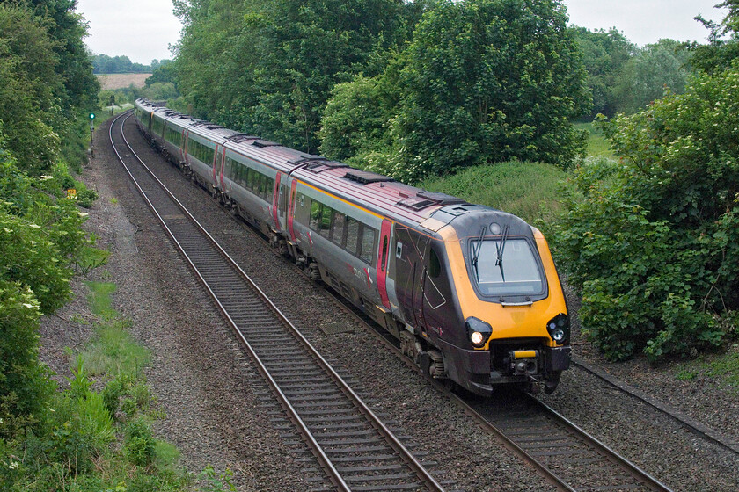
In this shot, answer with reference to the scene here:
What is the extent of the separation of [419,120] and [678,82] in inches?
1725

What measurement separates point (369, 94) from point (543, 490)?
1020 inches

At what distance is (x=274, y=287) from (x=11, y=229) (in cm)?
895

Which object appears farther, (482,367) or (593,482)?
(482,367)

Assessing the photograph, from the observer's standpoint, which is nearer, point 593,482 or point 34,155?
point 593,482

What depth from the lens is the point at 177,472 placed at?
870 cm

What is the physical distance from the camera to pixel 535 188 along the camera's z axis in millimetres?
20297

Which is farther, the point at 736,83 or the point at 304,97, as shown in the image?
the point at 304,97

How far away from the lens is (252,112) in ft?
139

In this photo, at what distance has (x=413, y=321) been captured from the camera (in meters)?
11.8

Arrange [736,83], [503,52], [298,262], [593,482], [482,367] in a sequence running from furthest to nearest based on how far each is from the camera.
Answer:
1. [503,52]
2. [298,262]
3. [736,83]
4. [482,367]
5. [593,482]

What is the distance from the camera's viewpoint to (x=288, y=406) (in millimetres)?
10883

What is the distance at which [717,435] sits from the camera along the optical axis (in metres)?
9.47

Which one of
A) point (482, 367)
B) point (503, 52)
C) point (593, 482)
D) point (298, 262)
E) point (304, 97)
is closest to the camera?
point (593, 482)

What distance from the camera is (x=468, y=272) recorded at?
10602mm

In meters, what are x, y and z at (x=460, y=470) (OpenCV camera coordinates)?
(1.10, 2.71, 8.84)

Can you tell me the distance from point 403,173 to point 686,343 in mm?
14967

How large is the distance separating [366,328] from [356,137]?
60.2ft

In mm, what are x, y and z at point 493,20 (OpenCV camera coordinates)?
(3978, -7212, 23422)

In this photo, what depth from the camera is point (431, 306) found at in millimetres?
11000

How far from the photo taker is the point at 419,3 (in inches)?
1526

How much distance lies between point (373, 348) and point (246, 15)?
3183cm

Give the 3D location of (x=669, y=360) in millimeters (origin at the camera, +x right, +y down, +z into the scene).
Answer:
(4919, 1880, 12000)
